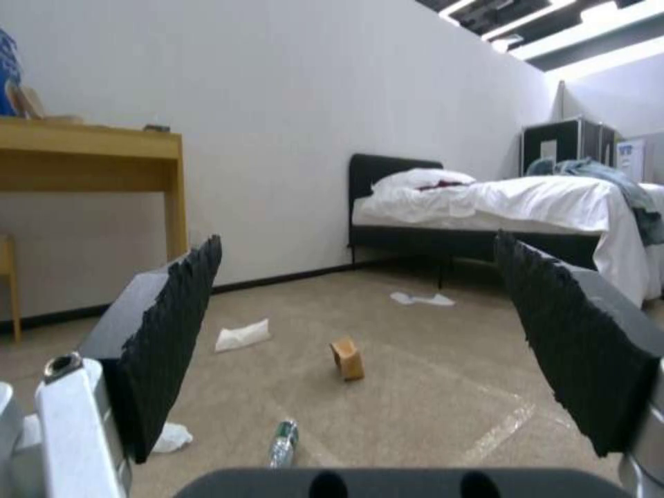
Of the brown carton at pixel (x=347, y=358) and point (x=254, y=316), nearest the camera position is the brown carton at pixel (x=347, y=358).
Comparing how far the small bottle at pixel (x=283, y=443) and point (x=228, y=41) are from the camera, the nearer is the small bottle at pixel (x=283, y=443).
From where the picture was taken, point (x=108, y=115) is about 202 centimeters away.
